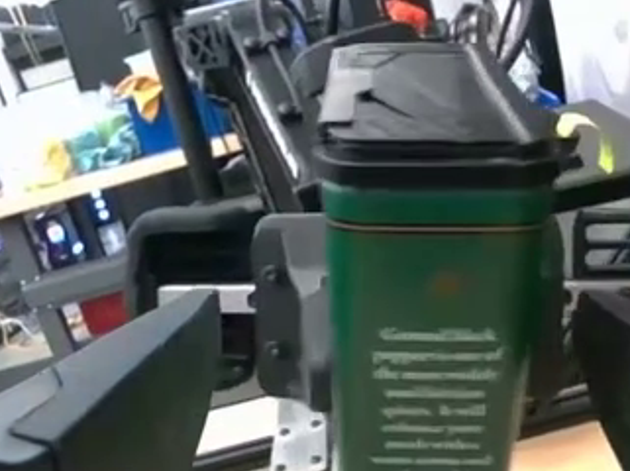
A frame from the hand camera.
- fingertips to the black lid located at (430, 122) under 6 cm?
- Yes.
